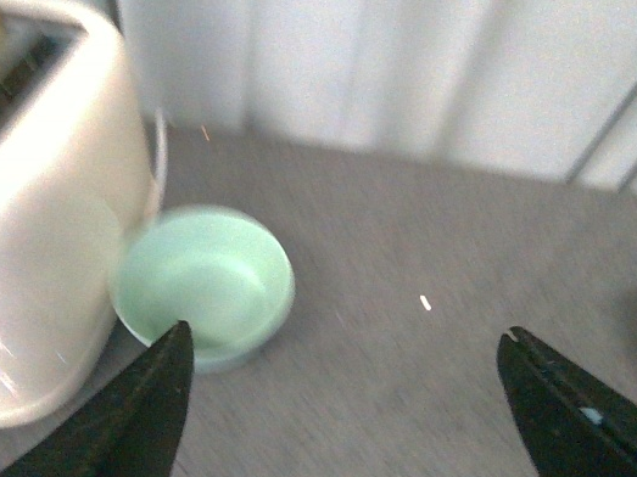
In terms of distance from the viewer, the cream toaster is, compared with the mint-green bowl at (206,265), closer.
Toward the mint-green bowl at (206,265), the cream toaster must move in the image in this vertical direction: down.
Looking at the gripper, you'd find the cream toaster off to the left in this shot.
